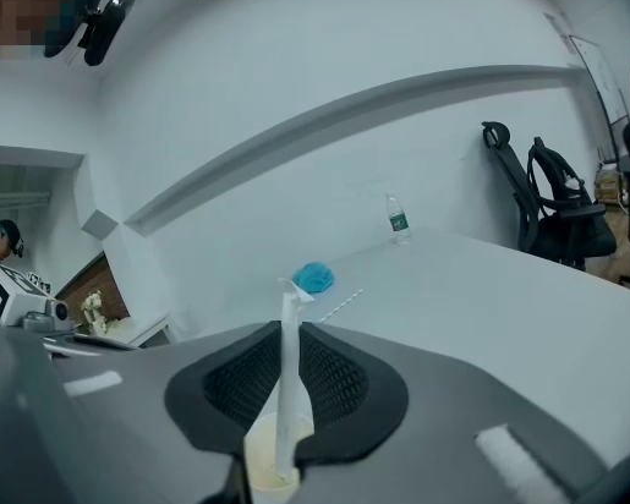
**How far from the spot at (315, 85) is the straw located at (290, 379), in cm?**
109.2 cm

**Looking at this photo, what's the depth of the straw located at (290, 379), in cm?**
10.9 cm

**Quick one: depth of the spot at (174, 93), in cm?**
72.0 cm

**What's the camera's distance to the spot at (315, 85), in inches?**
28.1 in

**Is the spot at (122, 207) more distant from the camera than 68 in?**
no

